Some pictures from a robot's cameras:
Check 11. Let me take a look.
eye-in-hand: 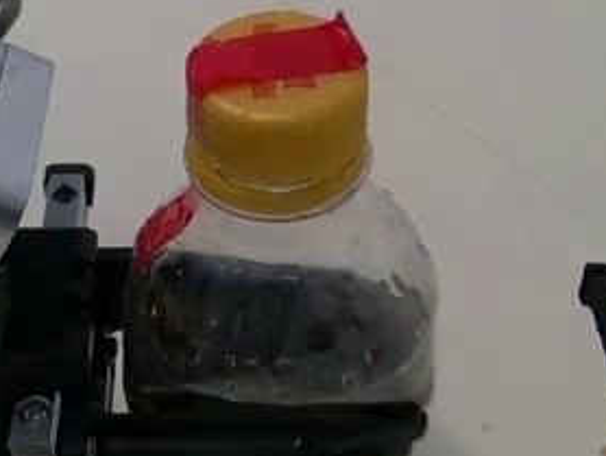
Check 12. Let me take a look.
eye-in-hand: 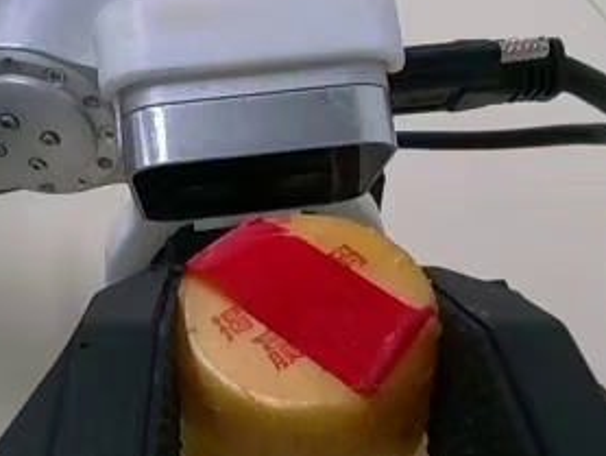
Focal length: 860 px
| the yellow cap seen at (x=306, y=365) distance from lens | 8.4 centimeters |
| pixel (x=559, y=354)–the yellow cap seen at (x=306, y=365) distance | 2.3 centimeters |
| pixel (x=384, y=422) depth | 8.5 centimeters |
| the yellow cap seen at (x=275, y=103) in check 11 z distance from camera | 12.9 centimeters |
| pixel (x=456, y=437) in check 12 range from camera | 8.5 centimeters |
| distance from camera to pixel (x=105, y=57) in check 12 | 11.7 centimeters |
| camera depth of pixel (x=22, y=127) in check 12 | 22.0 centimeters |
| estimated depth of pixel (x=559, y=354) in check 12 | 7.7 centimeters |
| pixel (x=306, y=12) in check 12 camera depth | 11.9 centimeters |
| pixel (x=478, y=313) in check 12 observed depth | 8.2 centimeters |
